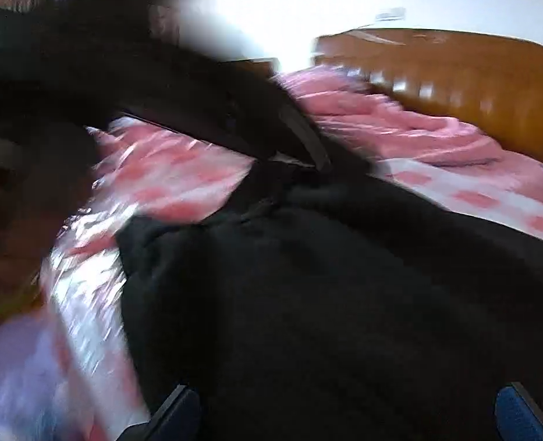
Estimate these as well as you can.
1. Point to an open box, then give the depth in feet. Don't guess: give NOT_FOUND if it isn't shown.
NOT_FOUND
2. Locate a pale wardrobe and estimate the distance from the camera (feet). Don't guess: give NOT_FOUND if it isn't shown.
NOT_FOUND
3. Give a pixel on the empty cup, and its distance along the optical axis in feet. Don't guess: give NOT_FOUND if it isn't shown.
NOT_FOUND
